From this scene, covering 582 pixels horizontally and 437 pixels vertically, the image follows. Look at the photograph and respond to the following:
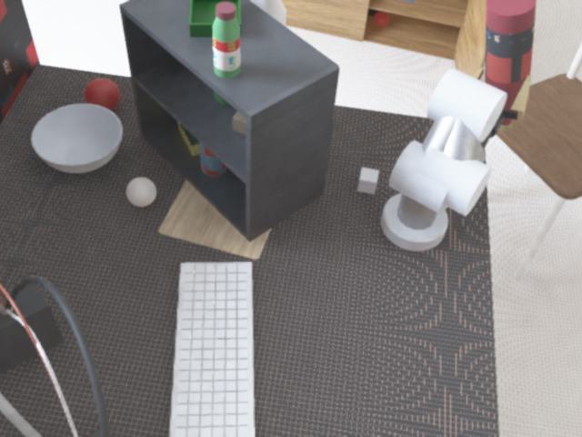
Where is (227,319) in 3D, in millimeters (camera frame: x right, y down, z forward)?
(-109, 173, 1174)

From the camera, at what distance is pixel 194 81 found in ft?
4.36

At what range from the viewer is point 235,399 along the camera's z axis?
1080 mm

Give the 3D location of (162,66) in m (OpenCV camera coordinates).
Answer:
(-0.255, -0.300, 1.352)

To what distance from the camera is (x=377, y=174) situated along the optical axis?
137.9 cm

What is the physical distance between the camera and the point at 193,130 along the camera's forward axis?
1.24 meters

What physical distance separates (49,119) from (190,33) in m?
0.42

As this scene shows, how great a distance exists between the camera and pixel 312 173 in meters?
1.30

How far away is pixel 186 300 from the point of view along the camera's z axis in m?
1.19

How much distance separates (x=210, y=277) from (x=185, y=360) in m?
0.17

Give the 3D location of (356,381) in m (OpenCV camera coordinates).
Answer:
(0.108, 0.268, 1.129)

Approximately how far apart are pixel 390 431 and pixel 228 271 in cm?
39.2

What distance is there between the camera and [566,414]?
2033mm

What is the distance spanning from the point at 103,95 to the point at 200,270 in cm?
48.0

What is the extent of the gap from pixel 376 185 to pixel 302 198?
0.512 ft

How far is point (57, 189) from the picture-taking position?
135.5 centimetres

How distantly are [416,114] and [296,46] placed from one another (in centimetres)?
175.8

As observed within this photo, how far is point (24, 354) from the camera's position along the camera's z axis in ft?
3.62
